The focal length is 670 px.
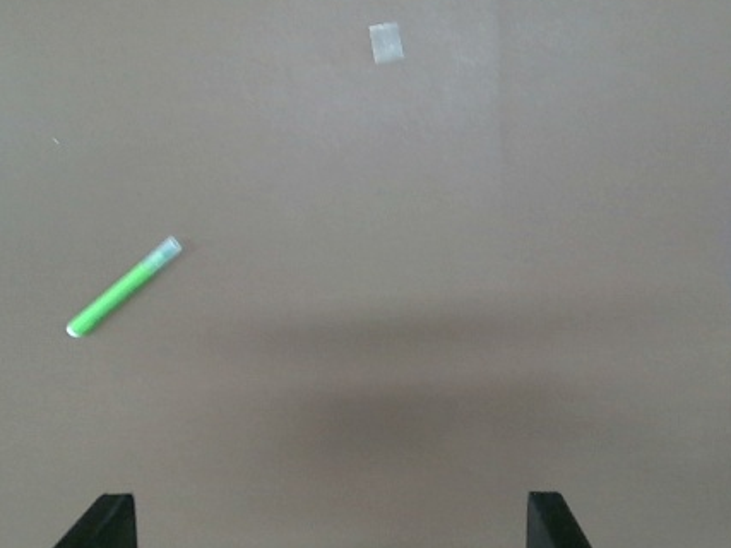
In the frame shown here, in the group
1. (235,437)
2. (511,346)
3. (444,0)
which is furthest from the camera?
(235,437)

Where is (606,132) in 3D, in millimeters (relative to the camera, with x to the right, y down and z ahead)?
(198, -116, 538)

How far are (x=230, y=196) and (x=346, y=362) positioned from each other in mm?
178

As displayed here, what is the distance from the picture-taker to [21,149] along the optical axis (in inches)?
23.18

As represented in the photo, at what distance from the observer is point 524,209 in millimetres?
554

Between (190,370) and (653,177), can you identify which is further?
(190,370)

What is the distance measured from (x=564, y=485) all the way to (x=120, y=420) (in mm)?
409

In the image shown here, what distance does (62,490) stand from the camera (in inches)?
25.25

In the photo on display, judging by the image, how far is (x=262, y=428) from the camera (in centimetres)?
61.0

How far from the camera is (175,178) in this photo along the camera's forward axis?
580 mm

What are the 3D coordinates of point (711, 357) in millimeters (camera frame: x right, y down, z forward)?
(294, 70, 559)

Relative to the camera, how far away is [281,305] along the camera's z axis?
1.933ft

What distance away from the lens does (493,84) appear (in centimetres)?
54.0

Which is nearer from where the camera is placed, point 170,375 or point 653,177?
point 653,177

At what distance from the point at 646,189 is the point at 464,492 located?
30.8 centimetres

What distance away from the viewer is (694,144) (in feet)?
1.746

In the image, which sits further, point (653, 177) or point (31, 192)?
point (31, 192)

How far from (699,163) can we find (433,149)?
8.55 inches

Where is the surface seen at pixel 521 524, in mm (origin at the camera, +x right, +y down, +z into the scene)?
(140, 226, 601)

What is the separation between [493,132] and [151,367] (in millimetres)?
369

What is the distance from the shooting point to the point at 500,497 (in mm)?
598

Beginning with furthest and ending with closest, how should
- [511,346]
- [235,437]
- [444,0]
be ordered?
[235,437] > [511,346] > [444,0]

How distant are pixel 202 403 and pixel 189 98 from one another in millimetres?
272
